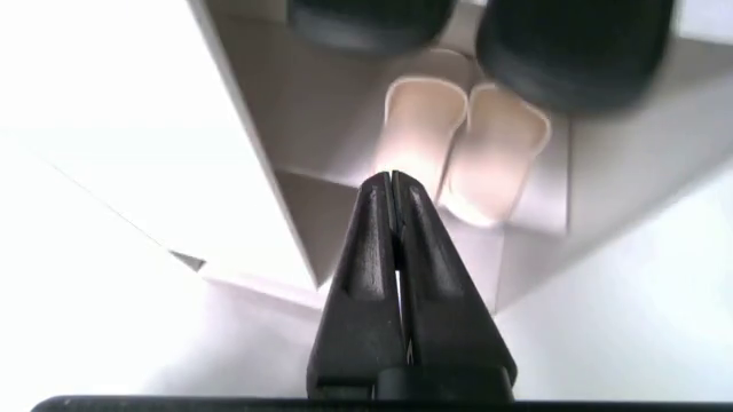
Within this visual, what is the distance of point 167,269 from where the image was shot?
77.2 centimetres

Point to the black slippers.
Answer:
(573, 46)

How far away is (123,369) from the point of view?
2.331ft

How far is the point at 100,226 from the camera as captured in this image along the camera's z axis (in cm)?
83.2

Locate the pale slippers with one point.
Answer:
[424,120]

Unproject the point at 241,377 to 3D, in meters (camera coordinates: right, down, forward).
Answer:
(-0.224, 0.317, 0.687)

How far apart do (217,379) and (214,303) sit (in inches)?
5.42

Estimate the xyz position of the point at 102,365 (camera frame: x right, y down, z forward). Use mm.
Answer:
(-500, 308, 714)

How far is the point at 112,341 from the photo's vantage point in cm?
72.6

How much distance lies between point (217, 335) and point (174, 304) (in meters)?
0.112

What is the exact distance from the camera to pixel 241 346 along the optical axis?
70.0 cm

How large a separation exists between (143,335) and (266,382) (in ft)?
0.869

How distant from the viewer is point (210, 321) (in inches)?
28.44

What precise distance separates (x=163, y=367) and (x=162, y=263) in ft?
0.669

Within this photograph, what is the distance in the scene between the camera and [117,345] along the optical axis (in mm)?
723

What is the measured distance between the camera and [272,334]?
0.697 m
